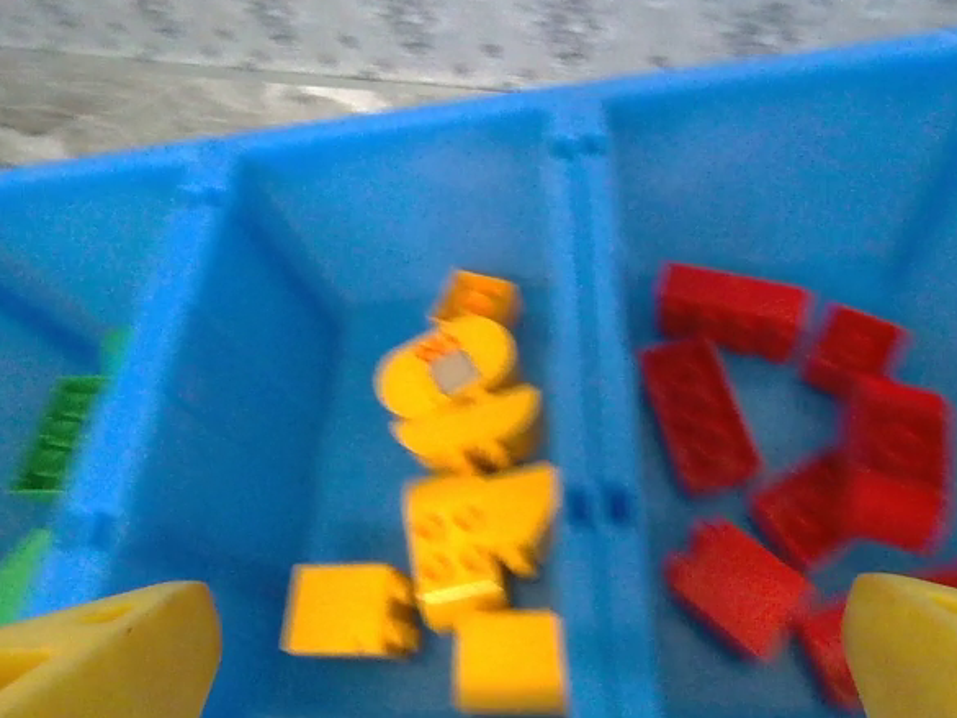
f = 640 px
sideways + vertical offset from gripper axis to the blue bin at x=871, y=175
Options: left by 15.2 cm; up by 3.0 cm | right by 15.2 cm; down by 3.0 cm | right by 15.2 cm; up by 3.0 cm | left by 15.2 cm; down by 3.0 cm
right by 15.2 cm; up by 3.0 cm
Is it a move to the right to line the TCP up with the red lego at x=750, y=314?
Options: Yes | No
Yes
